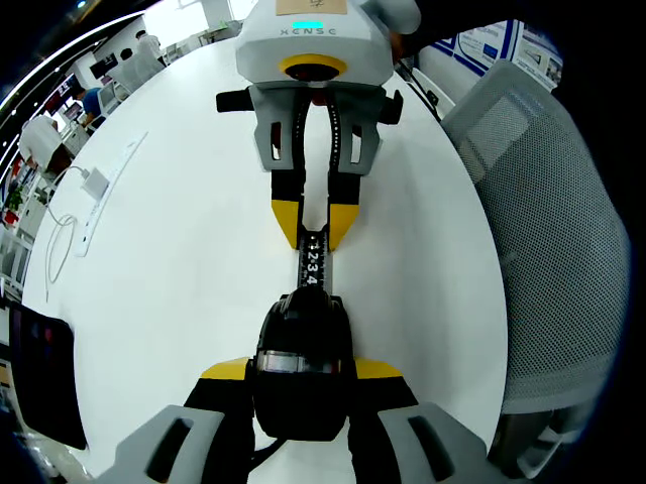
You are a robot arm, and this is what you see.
The black tape measure seen at 303,348 sits 7.9 cm from the camera.
In this image, the depth of point 477,235 is roughly 18.5 cm.
Comparing point 472,291 with point 266,109, the nearer to the camera is point 266,109.
